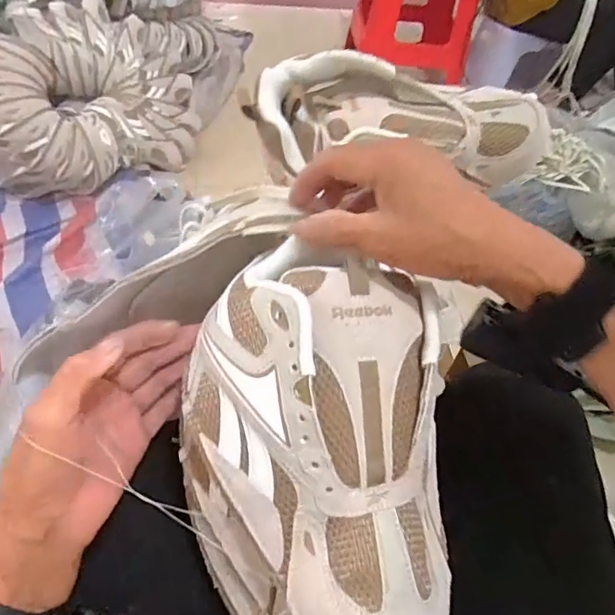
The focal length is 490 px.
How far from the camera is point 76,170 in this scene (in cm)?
112.7

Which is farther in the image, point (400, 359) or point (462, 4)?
point (462, 4)

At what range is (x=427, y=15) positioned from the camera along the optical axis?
1.947 metres

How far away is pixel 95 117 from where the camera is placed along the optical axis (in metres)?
1.176

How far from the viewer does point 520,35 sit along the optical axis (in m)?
1.715

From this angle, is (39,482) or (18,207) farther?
(18,207)

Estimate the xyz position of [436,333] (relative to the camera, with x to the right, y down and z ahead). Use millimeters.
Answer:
(73, 15, 276)

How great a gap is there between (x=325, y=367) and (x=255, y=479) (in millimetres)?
70

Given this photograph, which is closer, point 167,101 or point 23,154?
point 23,154

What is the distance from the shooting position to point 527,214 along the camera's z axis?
121.0cm

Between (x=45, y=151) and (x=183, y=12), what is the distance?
31.14 inches

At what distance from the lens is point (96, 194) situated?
1.241 metres

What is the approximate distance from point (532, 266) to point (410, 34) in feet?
6.982

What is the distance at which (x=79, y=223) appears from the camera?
3.777 feet

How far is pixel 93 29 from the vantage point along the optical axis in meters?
1.252

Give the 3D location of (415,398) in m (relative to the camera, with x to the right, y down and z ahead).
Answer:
(0.061, 0.052, 0.277)

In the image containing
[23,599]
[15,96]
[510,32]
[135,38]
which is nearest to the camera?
[23,599]

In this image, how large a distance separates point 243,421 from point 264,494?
4.0 cm

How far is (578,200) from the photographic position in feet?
3.828

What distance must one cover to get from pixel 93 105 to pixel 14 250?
39.6 centimetres

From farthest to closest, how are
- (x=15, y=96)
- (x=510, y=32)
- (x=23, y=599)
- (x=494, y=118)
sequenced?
(x=510, y=32), (x=15, y=96), (x=494, y=118), (x=23, y=599)

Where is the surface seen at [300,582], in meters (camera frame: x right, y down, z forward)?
(-0.003, 0.141, 0.252)

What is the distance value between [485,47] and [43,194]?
5.162 feet
